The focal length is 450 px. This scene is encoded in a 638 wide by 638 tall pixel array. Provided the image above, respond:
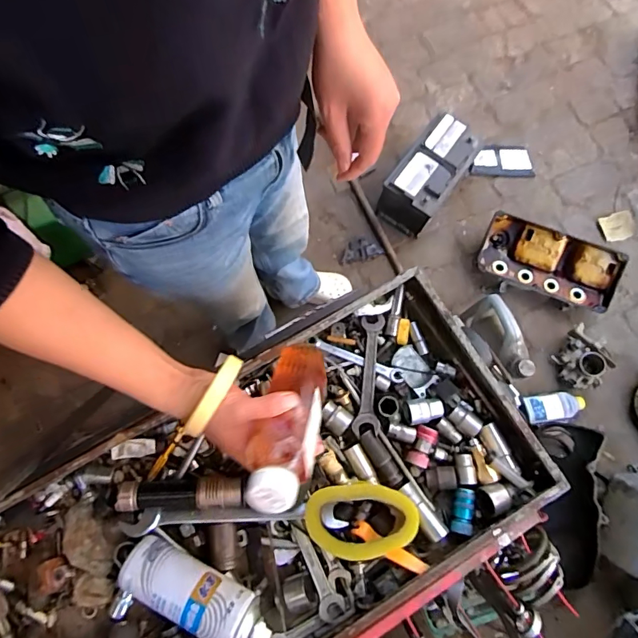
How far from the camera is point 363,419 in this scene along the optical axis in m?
0.617

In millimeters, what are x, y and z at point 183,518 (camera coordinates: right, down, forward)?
(-172, 254, 572)

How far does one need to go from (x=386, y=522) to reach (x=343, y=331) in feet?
0.853

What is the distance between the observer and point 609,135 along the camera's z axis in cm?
153.7

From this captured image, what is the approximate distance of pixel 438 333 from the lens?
2.138 ft

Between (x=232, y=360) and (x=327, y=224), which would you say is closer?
(x=232, y=360)

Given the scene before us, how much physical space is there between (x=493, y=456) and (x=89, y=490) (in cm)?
53.5

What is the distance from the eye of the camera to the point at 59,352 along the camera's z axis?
36.9 cm

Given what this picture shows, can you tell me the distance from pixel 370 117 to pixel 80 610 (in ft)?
2.199

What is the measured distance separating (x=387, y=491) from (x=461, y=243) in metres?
1.025

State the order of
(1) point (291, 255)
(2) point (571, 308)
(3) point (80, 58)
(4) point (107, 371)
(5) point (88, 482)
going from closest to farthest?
(3) point (80, 58) < (4) point (107, 371) < (5) point (88, 482) < (1) point (291, 255) < (2) point (571, 308)

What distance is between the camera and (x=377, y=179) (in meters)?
1.448

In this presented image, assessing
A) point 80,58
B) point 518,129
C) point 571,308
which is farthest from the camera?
point 518,129

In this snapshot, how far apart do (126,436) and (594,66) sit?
6.308ft

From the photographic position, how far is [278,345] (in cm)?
60.3

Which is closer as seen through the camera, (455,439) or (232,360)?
(232,360)

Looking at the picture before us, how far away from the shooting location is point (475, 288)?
140.2cm

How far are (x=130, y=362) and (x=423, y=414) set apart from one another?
0.385 metres

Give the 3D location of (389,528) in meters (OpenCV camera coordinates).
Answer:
(0.091, 0.269, 0.577)

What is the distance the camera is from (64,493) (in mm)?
592

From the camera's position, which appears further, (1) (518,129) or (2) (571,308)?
(1) (518,129)

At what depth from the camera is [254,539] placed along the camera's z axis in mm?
595

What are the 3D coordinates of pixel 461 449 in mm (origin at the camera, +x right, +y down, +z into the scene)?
(195, 180, 618)
